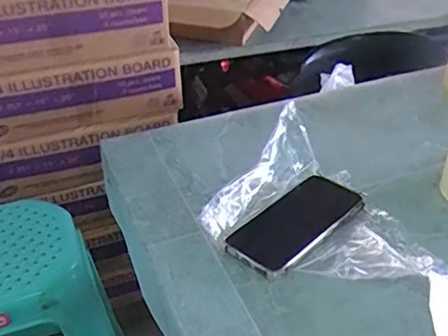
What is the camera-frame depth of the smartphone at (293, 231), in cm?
62.4
